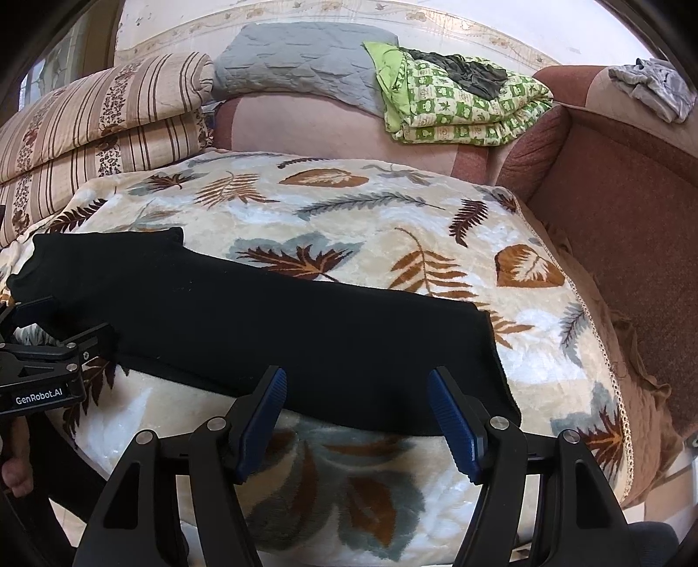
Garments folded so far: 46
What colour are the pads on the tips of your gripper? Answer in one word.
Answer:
Blue
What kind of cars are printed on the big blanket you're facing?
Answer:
It has leaves on it, not cars.
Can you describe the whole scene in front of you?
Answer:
I see a bed or sofa covered with a leaf-patterned blanket, with a dark piece of fabric laid out across it. Folded bedding and a grey pillow are piled along the back and left side. Gripper fingers show at the bottom, and part of another device and someone's fingers are at the left edge.
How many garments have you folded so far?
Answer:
46 garments
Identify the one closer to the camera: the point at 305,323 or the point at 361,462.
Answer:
the point at 361,462
